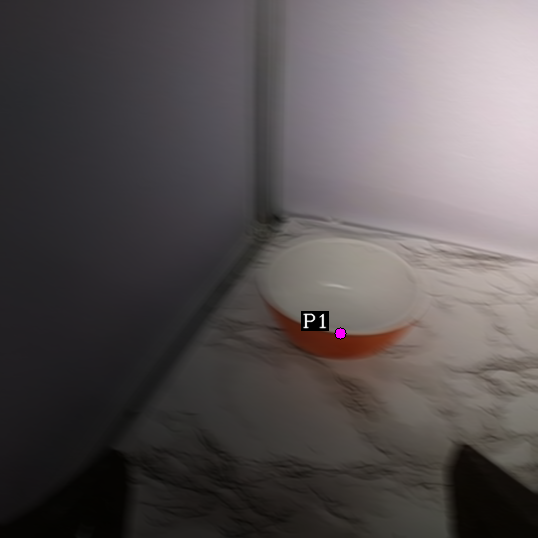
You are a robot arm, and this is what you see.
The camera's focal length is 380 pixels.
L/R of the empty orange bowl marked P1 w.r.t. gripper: Right
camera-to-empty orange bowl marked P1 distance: 22.1 cm
